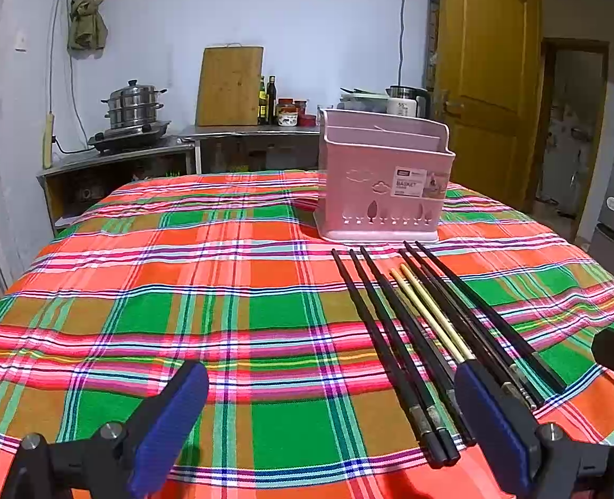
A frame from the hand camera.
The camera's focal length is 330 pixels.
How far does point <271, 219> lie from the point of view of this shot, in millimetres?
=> 389
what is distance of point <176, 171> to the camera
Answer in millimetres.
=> 1268
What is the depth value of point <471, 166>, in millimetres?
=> 1634
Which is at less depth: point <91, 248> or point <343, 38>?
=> point <91, 248>
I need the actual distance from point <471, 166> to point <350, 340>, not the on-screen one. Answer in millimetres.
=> 1763
